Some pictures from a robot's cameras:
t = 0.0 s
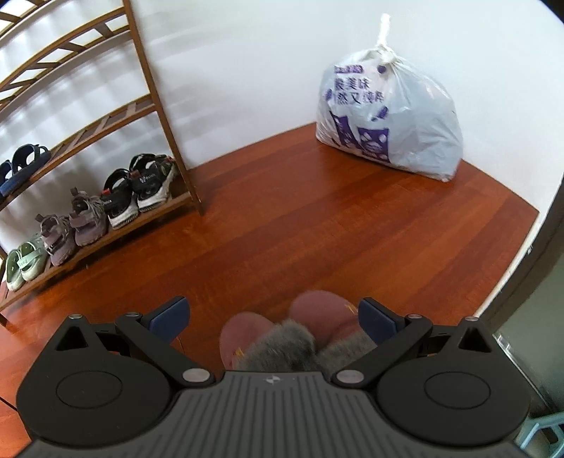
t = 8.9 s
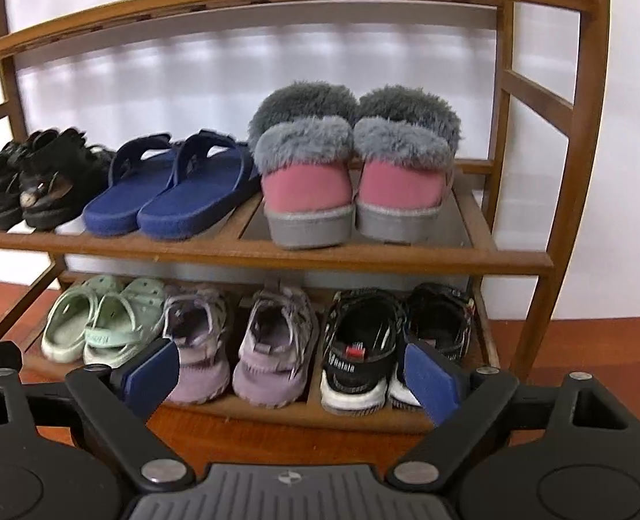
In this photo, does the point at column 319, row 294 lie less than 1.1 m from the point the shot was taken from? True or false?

true

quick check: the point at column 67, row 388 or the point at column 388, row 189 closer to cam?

the point at column 67, row 388

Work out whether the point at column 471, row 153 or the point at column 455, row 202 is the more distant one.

the point at column 471, row 153

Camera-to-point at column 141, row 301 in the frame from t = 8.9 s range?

0.532 m

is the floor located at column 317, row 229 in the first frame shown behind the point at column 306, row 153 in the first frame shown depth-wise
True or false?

false

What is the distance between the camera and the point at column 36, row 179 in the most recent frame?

0.351 m

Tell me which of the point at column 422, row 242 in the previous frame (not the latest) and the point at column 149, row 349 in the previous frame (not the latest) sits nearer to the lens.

the point at column 149, row 349 in the previous frame (not the latest)

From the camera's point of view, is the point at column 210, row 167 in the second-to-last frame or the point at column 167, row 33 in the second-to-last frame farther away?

the point at column 210, row 167 in the second-to-last frame

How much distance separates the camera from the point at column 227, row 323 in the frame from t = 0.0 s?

0.322 m

